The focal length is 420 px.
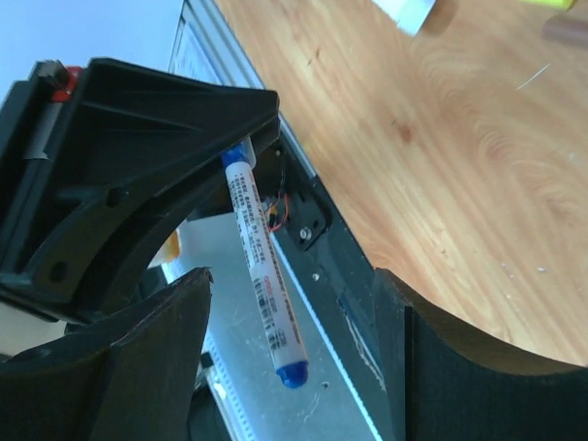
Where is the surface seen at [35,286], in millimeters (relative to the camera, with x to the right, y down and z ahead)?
(-85, 22, 139)

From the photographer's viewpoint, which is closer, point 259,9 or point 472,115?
point 472,115

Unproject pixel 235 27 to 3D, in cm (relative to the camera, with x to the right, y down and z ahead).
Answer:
(-7.1, -23.7, 51.1)

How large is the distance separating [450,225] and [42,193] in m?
0.272

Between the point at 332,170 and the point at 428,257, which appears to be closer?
the point at 428,257

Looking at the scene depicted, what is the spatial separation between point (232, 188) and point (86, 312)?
77mm

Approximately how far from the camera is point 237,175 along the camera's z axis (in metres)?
0.176

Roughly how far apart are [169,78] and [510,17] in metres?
0.212

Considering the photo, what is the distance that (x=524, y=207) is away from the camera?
0.270 m

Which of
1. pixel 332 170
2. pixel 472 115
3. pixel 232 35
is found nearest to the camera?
pixel 472 115

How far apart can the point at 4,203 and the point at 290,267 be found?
0.381 meters

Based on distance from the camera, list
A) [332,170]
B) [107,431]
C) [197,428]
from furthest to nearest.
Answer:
[197,428] > [332,170] > [107,431]

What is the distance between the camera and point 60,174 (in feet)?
0.515

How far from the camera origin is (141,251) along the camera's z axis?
7.30 inches

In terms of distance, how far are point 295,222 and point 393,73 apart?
20.4 centimetres

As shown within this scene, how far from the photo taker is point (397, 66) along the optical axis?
33.0 cm

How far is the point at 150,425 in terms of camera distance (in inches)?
3.61

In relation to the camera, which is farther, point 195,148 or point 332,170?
point 332,170

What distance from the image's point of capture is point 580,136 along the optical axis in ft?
0.772

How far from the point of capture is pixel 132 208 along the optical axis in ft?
0.545

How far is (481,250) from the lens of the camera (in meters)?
0.302

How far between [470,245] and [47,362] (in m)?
0.299

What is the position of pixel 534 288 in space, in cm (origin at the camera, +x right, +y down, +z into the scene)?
(16.3, 4.6, 27.6)
